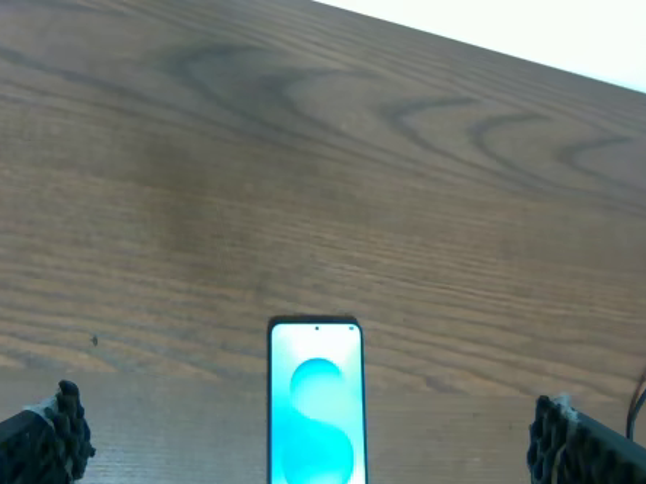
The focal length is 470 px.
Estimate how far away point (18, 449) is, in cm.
7.7
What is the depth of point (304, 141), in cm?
41.0
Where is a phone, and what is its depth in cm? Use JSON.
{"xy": [317, 436], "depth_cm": 35.0}
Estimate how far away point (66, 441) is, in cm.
9.3
